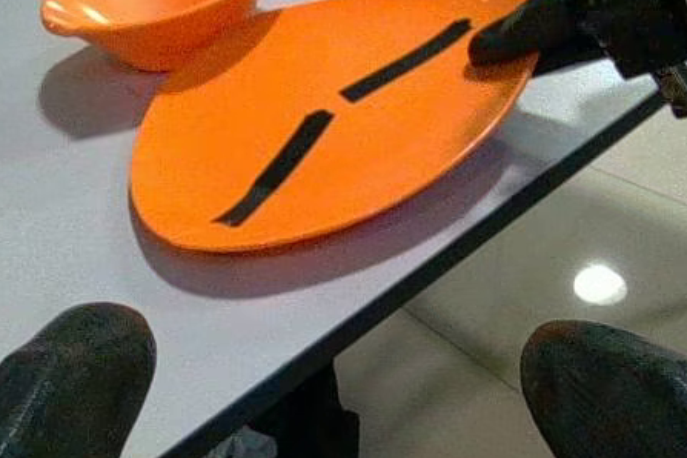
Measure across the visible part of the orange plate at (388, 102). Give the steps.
Physical size ~ 20.7 cm
Endpoints: (133, 161), (530, 70)
Size in the image = sqrt((530 - 133)**2 + (161 - 70)**2) = 407 px
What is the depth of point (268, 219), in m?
0.285
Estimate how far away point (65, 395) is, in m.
0.070
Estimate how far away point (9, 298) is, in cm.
29.6
